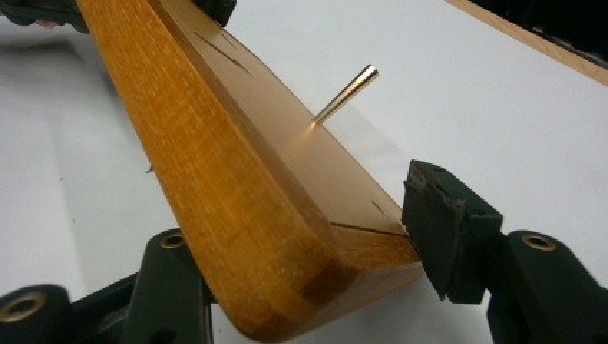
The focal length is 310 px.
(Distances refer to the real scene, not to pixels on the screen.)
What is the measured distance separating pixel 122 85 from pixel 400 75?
21.9 cm

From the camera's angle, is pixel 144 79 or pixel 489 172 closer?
pixel 144 79

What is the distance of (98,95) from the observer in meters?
0.201

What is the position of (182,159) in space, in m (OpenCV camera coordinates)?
(-0.025, -0.003, 0.064)

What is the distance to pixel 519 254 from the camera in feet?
0.212

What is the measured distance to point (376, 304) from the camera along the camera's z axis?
13.2 cm

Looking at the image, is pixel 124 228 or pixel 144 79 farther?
pixel 124 228

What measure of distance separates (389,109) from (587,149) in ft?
0.458

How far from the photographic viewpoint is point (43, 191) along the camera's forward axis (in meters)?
0.153

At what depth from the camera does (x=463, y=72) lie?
0.262 meters

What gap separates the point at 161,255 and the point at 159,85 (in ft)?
0.126

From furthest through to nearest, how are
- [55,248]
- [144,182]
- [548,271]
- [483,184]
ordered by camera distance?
1. [483,184]
2. [144,182]
3. [55,248]
4. [548,271]

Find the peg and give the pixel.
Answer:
[347, 89]

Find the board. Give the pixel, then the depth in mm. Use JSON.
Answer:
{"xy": [237, 165], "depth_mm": 58}

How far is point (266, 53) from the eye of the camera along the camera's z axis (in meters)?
0.250

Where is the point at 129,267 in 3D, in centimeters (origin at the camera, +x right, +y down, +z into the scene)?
(-7.5, 4.1, 13.4)

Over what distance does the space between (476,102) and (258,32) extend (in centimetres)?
18.8

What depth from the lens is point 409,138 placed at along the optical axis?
0.202 meters

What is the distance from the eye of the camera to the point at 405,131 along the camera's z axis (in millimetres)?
206
